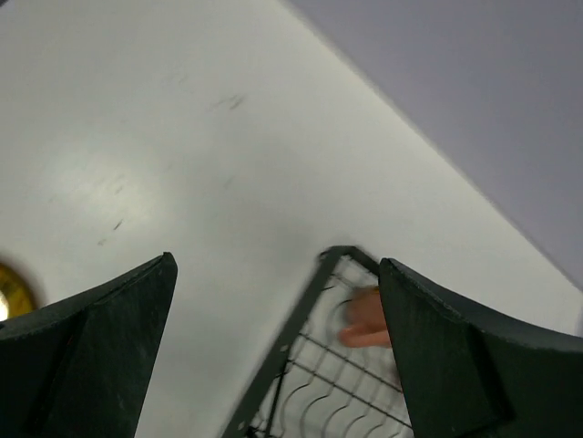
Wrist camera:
the yellow plate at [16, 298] z distance from camera (cm) ... 35.9
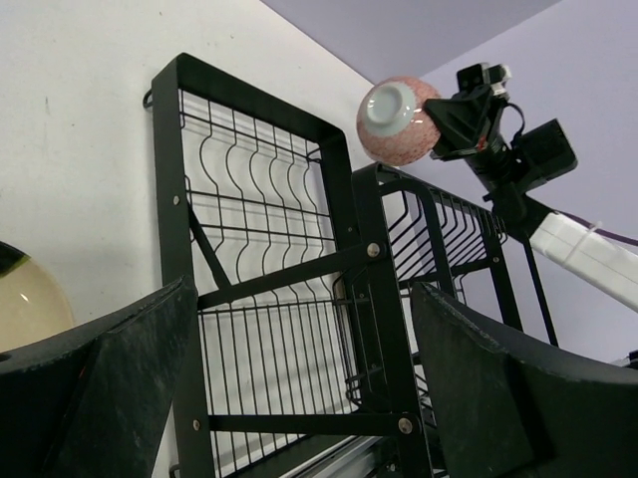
the rack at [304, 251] z distance from camera (cm) ... 53.7
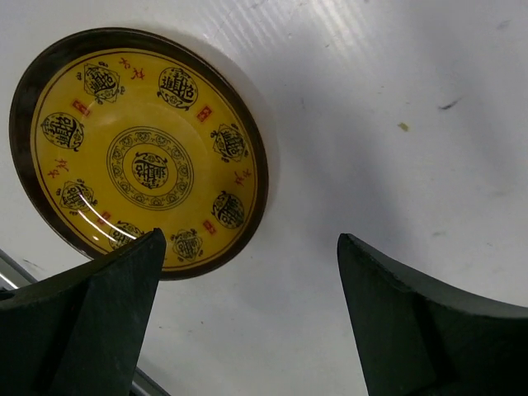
the yellow plate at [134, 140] z distance from camera (cm) ... 19.1
